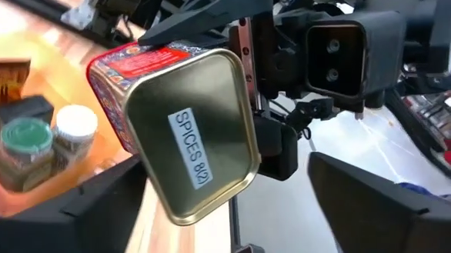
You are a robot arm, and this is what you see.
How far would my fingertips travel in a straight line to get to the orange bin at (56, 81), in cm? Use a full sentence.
From the fingertips, the distance to the orange bin at (56, 81) comes to 44.7cm.
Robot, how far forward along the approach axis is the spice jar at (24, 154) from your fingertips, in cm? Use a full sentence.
For the fingertips to be even with the spice jar at (24, 154), the arm must advance 12.2cm.
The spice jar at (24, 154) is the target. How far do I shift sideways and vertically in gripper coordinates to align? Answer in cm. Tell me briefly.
Shift 19.2cm to the left and 6.1cm down.
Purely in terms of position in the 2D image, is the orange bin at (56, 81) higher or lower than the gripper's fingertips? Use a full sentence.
The orange bin at (56, 81) is higher in the 2D image.
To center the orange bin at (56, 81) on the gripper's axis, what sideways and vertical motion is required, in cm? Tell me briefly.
Shift 28.2cm to the left and 3.2cm down.
